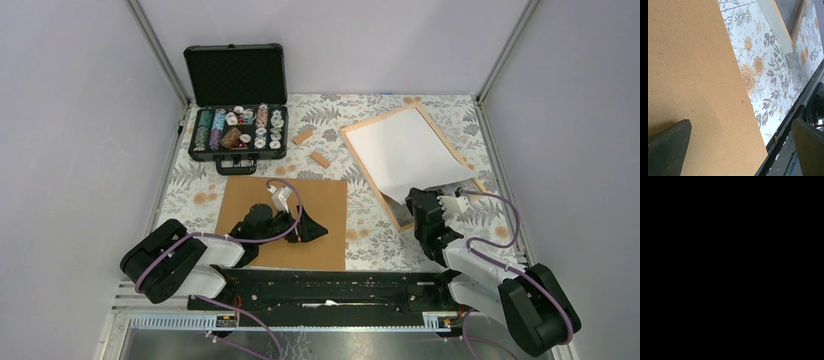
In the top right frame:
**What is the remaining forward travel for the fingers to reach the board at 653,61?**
Roughly 0.032m.

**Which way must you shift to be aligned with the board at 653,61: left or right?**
Left.

